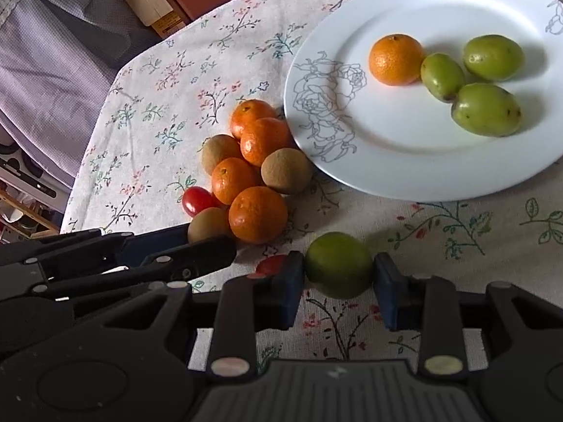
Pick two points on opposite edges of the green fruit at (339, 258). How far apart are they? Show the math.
Actual size ≈ 2.7 cm
Edge pixels: (339, 232), (339, 299)
Apparent size = 299 − 232 = 67 px
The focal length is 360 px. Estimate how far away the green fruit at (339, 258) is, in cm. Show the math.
Distance from the camera = focal length × actual size / apparent size = 360 × 2.7 / 67 = 14.5 cm
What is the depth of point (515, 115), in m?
0.162
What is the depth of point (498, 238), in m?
0.158
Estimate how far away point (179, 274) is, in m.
0.154
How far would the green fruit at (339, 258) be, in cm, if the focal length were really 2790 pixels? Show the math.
Distance from the camera = focal length × actual size / apparent size = 2790 × 2.7 / 67 = 112.4 cm
